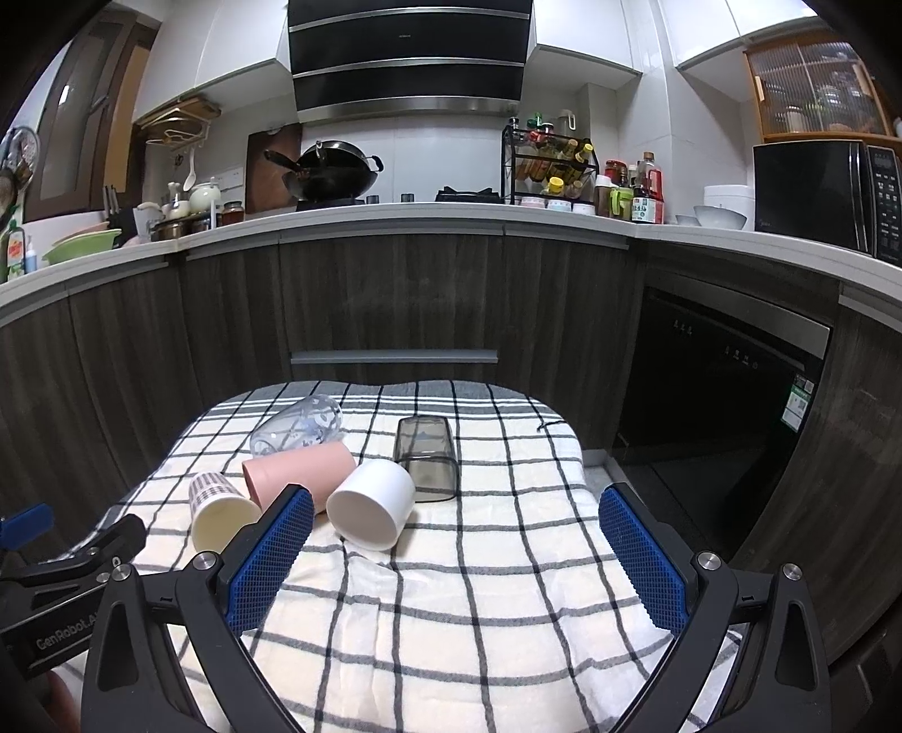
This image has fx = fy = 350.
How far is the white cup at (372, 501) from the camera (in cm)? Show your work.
Actual size ≈ 6.4 cm
Edge pixels: (338, 485), (408, 519)
Size in pixels = √((408 − 338)² + (519 − 485)²) = 78 px
Depth = focal length × actual size ÷ size in pixels = 350 × 6.4 ÷ 78 = 28.7 cm
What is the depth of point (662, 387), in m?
0.785
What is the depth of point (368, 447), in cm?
43.6
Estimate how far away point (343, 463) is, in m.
0.322
